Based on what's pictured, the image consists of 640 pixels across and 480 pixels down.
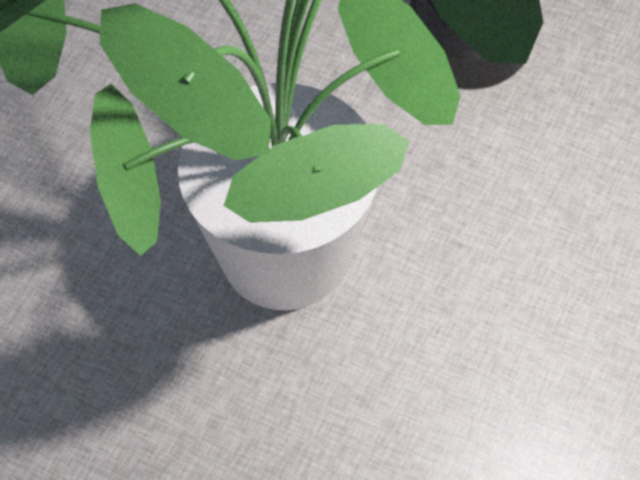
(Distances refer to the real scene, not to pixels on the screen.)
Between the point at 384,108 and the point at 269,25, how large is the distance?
0.10 meters

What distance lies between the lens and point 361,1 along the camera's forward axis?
701 mm

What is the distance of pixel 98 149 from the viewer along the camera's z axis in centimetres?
65.1

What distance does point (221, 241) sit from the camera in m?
0.72

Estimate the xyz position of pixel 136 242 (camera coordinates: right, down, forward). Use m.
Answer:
(-0.082, 0.001, 0.644)

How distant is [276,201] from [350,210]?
9.7 centimetres

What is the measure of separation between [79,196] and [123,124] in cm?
18.3

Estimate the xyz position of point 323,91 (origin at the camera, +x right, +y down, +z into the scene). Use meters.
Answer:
(0.002, -0.072, 0.701)

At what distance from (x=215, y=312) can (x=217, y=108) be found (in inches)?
9.51

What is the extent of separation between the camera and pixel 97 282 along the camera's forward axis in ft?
2.68

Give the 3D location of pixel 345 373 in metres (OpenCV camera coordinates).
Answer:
(0.014, 0.073, 0.786)

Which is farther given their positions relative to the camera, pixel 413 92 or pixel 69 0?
pixel 69 0

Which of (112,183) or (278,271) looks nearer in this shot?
(112,183)

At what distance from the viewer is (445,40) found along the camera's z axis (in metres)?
0.85

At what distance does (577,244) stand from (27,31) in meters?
0.34

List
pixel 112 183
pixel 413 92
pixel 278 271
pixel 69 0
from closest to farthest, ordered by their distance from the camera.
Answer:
pixel 112 183 < pixel 413 92 < pixel 278 271 < pixel 69 0

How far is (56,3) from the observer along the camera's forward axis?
0.68 m

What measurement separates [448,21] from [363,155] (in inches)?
7.22

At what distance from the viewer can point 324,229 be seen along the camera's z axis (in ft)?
2.37

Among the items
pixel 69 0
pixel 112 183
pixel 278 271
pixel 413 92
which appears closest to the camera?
pixel 112 183

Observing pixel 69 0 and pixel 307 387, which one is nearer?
pixel 307 387

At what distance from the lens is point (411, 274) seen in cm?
81.6

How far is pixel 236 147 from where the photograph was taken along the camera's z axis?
583 mm
